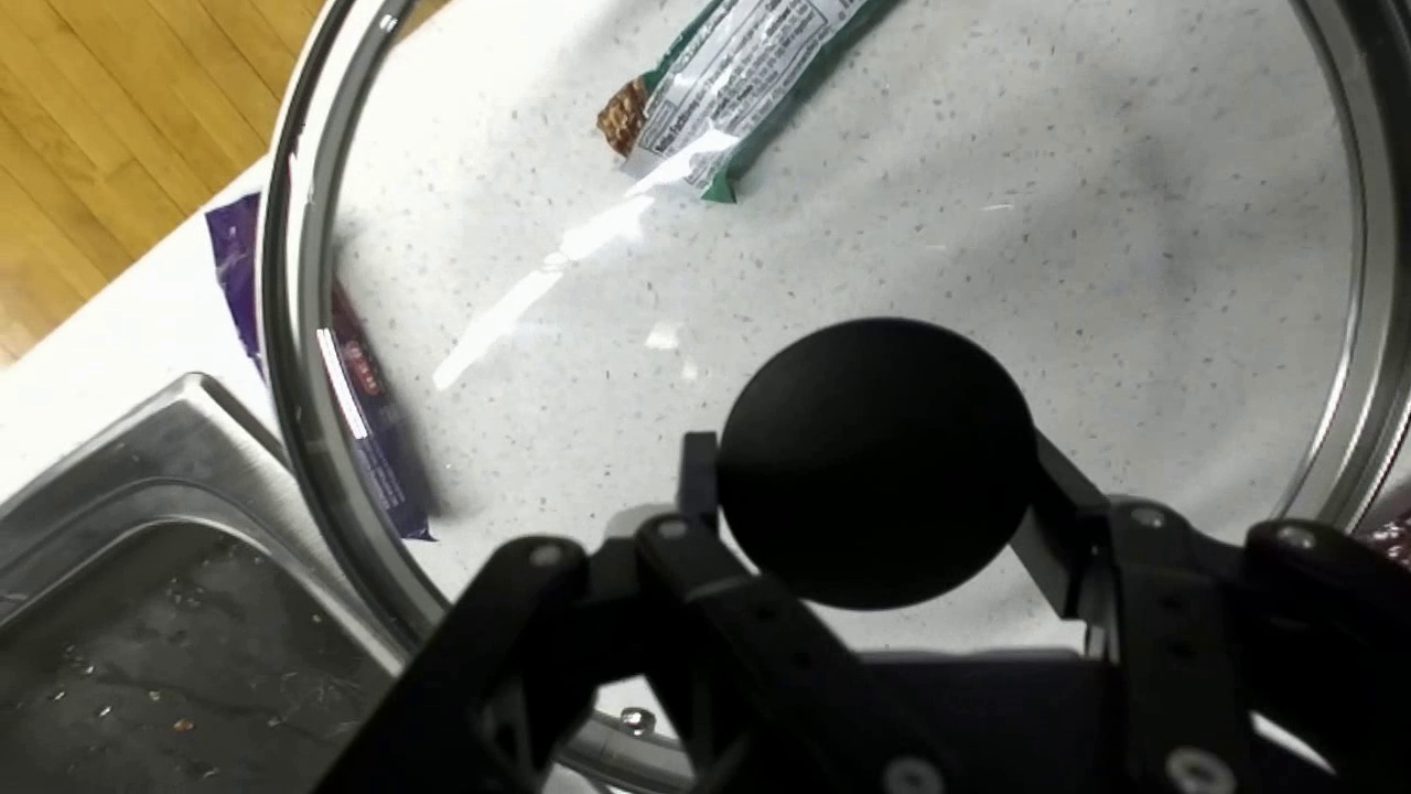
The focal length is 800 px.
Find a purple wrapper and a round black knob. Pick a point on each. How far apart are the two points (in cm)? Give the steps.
Purple wrapper: pixel (365, 400), depth ≈ 30.8 cm
Round black knob: pixel (879, 459), depth ≈ 14.4 cm
Gap in the image plane ≈ 16.3 cm
Depth gap = 30.8 - 14.4 = 16.4 cm
Total distance = √(gap in the image plane² + depth gap²) = √(16.3² + 16.4²) = 23.1 cm
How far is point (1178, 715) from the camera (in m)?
0.076
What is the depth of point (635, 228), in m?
0.294
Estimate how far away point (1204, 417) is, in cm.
30.9
